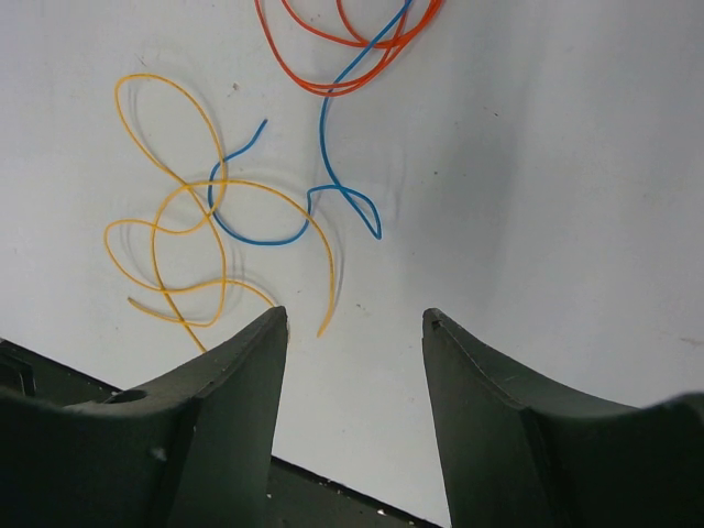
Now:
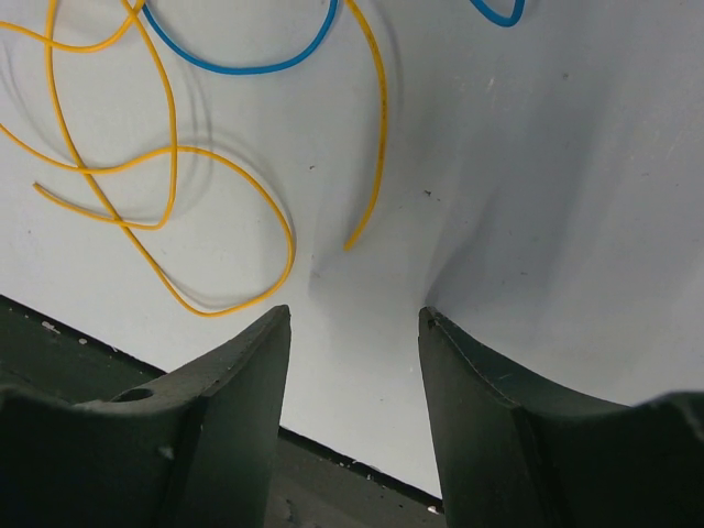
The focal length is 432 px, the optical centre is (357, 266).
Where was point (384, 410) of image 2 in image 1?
[345, 439]
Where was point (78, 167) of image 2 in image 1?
[160, 289]
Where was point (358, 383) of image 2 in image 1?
[328, 421]
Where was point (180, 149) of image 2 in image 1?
[226, 280]
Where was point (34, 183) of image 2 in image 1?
[128, 297]
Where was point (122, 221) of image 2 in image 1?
[184, 321]
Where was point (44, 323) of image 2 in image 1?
[114, 393]
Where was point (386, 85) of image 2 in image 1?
[334, 254]
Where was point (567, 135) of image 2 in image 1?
[418, 279]
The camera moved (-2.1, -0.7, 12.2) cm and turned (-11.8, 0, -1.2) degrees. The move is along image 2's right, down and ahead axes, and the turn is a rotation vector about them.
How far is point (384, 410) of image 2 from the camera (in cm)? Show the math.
Match in image 1: (345, 439)
Lens distortion: small
Without the rotation = (345, 439) rotated by (11.8, 0, 1.2) degrees = (343, 342)
Parallax in y = 342 - 410 = -68 px
Pixels from centre = 342 - 266 = 76 px
Depth = (focal length × move down - pixels from centre × move ahead) / parallax = (432 × (-0.7) - 76 × 12.2) / (-68) = (-302.4 - 927.2) / (-68) = -1229.6 / (-68) = 18.1 cm
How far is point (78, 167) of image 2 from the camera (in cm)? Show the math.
Match in image 1: (160, 289)
Lens distortion: small
Without the rotation = (160, 289) rotated by (11.8, 0, 1.2) degrees = (158, 195)
Parallax in x = 158 - 78 = 80 px
Pixels from centre = 158 - 357 = -199 px
Depth = (focal length × move right - pixels from centre × move ahead) / parallax = (432 × (-2.1) - (-199) × 12.2) / 80 = (-907.2 - (-2427.8)) / 80 = 1520.6 / 80 = 19.0 cm
